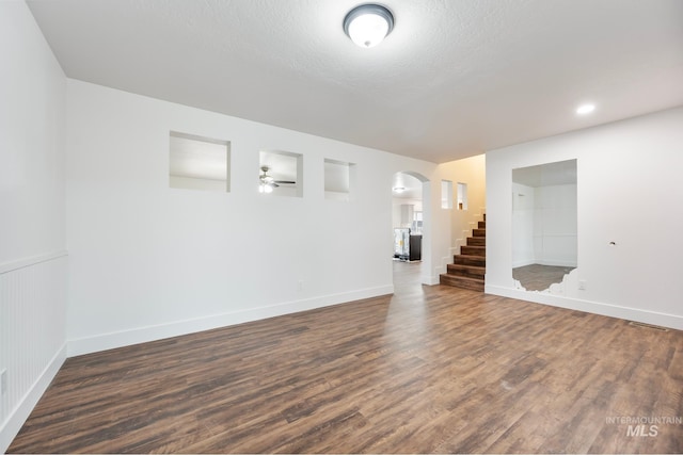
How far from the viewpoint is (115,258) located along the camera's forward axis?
2.68m

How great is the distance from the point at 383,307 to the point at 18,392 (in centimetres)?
356

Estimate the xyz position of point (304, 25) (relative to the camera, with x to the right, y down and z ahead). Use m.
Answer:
(-0.25, -1.36, 1.82)

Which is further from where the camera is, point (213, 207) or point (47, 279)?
point (213, 207)

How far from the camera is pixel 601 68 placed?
2.33 m

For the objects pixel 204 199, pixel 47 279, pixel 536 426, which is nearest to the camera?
pixel 536 426

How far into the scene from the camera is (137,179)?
2.79 meters

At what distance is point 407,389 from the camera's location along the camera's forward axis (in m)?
2.00

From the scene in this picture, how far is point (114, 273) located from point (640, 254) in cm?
604

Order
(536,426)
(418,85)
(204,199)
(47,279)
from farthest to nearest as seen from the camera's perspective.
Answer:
(204,199), (418,85), (47,279), (536,426)

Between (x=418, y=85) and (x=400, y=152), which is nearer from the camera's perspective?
(x=418, y=85)

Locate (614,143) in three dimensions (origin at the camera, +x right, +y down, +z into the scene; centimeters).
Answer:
(361, -112, 360)

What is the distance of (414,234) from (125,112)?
9.15 m

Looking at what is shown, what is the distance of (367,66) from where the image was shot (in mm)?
2279

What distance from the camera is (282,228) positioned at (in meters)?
3.75

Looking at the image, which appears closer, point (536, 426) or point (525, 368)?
point (536, 426)

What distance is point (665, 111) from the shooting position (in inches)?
127

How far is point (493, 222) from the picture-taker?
4.89 metres

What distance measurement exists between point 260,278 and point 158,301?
112 centimetres

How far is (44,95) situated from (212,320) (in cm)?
247

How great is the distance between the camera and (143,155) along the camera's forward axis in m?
2.83

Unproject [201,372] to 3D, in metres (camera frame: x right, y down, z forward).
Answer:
(-1.16, 1.20, 2.24)

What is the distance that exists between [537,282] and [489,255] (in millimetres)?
843
